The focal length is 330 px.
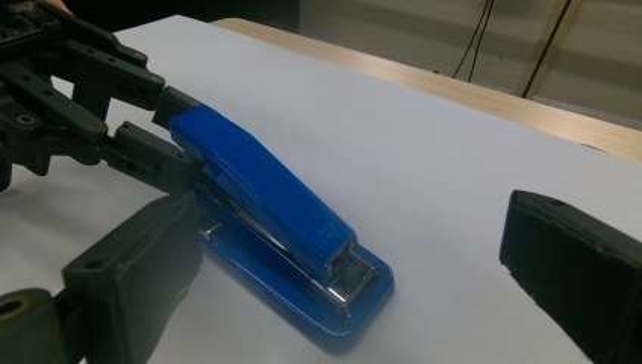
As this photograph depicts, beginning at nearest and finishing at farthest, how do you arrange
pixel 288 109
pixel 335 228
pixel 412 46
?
pixel 335 228, pixel 288 109, pixel 412 46

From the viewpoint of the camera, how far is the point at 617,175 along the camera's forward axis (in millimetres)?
232

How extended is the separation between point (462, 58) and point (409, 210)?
4.190 feet

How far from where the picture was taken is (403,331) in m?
0.148

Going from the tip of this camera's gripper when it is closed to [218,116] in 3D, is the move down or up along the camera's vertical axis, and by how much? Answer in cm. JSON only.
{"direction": "up", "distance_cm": 4.1}

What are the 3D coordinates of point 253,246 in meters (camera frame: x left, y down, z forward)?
(0.033, 0.032, 0.164)

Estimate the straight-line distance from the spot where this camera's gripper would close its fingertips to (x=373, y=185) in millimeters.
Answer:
112

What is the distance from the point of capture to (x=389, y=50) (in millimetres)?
1400

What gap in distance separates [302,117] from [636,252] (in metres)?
0.244

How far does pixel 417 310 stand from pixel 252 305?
0.079 metres

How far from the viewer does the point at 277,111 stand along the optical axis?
0.291 meters

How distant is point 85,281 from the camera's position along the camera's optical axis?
0.169ft

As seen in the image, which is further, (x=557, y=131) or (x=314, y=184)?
(x=557, y=131)

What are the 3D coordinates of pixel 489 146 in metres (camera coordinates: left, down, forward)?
(-0.132, -0.027, 0.256)

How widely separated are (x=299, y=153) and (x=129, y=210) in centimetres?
11.7

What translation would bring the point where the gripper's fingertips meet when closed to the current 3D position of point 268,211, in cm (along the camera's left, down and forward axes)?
(3.1, 0.7, 3.1)

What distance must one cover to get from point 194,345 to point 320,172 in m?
0.130

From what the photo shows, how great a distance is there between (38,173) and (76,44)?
0.235 ft

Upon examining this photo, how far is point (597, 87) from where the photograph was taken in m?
1.121

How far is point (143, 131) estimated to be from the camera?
0.491 ft

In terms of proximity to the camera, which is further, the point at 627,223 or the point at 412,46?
the point at 412,46

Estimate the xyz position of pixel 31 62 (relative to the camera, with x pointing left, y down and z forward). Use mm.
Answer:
(138, -56, 156)

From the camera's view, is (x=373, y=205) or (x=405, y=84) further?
(x=405, y=84)

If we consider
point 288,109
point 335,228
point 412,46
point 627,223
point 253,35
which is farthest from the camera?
point 412,46

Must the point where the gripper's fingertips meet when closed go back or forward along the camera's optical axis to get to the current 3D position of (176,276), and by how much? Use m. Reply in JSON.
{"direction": "back", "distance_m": 0.041}

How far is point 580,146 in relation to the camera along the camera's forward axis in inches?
10.15

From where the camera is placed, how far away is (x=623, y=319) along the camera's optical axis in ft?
0.201
